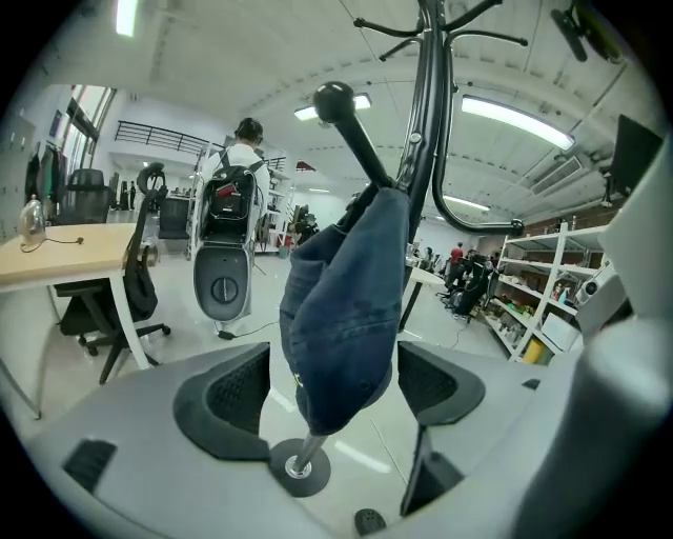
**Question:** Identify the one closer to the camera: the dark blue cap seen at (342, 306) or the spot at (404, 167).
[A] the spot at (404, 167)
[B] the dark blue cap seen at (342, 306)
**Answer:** B

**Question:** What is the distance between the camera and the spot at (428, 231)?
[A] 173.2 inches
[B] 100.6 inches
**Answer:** A

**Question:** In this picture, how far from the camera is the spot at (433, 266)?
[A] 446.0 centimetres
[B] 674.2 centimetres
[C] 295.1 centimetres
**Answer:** A

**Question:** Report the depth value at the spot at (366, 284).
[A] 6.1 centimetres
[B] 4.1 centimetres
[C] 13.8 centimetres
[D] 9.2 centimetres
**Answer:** D

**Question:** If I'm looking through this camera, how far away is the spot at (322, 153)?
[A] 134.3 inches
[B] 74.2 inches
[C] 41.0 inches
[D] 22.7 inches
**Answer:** A

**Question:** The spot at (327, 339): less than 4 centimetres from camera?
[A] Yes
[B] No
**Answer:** B

